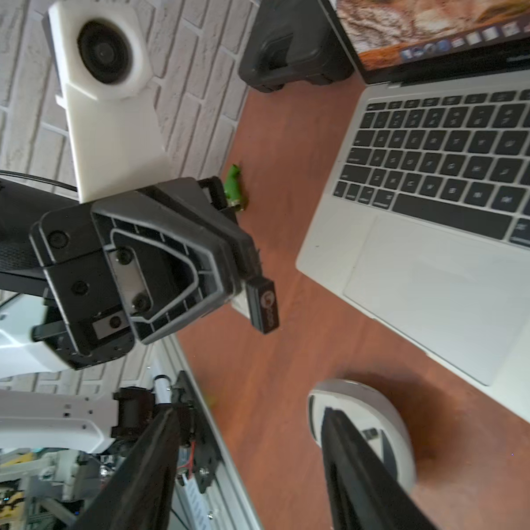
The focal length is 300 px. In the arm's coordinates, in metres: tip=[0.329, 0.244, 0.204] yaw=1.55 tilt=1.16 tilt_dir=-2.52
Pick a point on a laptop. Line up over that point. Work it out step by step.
Laptop: pixel (500, 229)
Going straight down, the gripper lands at: (484, 407)
Offset right in the picture ≈ 0.037 m
Offset up in the picture ≈ 0.109 m
Picture right, in the arm's axes = (cos(yaw), sin(yaw)) = (cos(1.55), sin(1.55)) = (0.021, 1.000)
Picture up, in the arm's axes = (-sin(yaw), cos(yaw)) = (-1.000, 0.021)
Move = offset right · picture right + offset up · picture up = 0.037 · (0.021, 1.000) + 0.109 · (-1.000, 0.021) = (-0.108, 0.039) m
Target = tip + move = (0.329, 0.244) + (-0.108, 0.039) = (0.221, 0.283) m
Length of the move = √((-0.108)² + 0.039²) = 0.115 m
Lined up to begin with (within 0.02 m)? 0.115 ≥ 0.02, so no
